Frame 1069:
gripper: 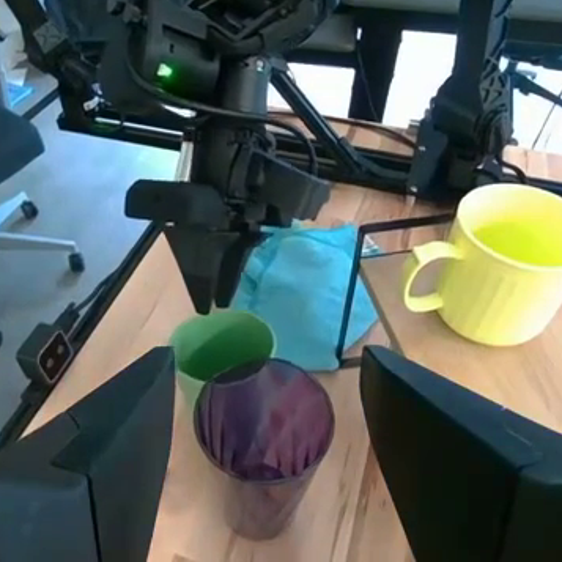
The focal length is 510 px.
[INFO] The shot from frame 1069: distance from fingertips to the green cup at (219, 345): 32 centimetres
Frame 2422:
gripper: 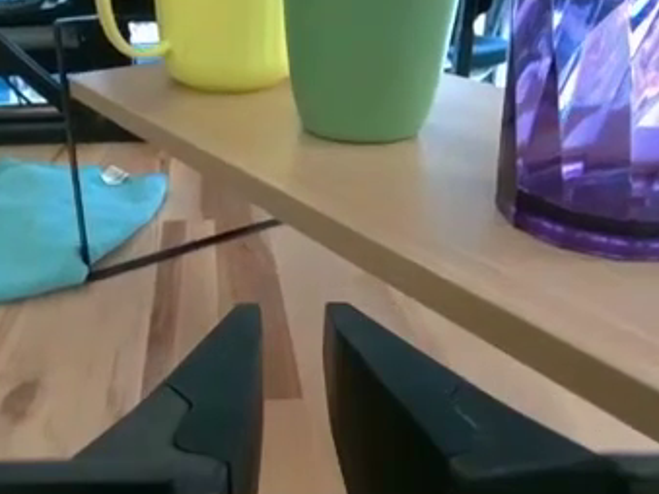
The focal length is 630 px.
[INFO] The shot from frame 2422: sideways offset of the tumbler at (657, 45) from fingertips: right 9 centimetres
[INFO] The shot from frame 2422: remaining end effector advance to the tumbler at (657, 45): 5 centimetres
